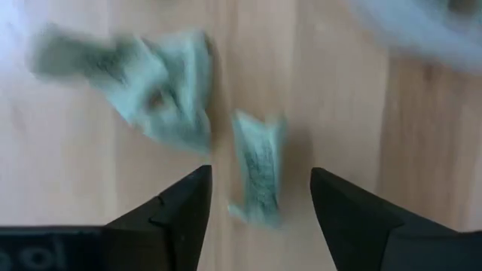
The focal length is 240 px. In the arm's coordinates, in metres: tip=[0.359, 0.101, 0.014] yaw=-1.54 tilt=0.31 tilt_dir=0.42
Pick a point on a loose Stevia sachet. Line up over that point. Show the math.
Loose Stevia sachet: at (258, 177)
Going straight down, the gripper lands at: (266, 175)
Gap right in the image ~ -0.004 m
Gap up in the image ~ -0.002 m
Image right, in the arm's axes = (cos(yaw), sin(yaw)) = (cos(-1.54), sin(-1.54)) = (0.031, -1.000)
Image up, in the arm's axes = (-sin(yaw), cos(yaw)) = (1.000, 0.031)
Move = gap right * image right + gap up * image up = -0.004 * (0.031, -1.000) + (-0.002) * (1.000, 0.031) = (-0.002, 0.004) m
Target = tip + move = (0.359, 0.101) + (-0.002, 0.004) = (0.357, 0.105) m
Distance to move = sqrt((-0.002)**2 + 0.004**2) = 0.004 m
Lined up to begin with (within 0.02 m)? 0.004 < 0.02, so yes
